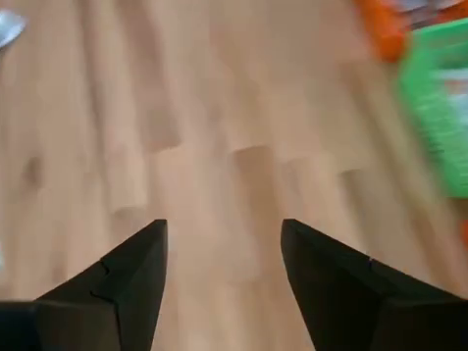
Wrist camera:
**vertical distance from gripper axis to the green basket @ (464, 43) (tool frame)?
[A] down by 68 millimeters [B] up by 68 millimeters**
[B]

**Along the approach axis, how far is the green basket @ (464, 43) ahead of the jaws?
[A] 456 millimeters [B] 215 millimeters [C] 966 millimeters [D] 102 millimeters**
[B]

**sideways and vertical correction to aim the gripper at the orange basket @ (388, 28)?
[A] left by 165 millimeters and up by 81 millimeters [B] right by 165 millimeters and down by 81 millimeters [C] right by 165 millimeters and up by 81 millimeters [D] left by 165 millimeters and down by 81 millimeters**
[C]

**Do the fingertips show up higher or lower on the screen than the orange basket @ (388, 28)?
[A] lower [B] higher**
[A]

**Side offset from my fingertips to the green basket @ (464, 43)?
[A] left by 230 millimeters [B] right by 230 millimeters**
[B]

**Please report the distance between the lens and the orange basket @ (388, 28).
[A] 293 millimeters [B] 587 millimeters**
[A]

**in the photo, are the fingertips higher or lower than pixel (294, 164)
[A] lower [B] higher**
[A]

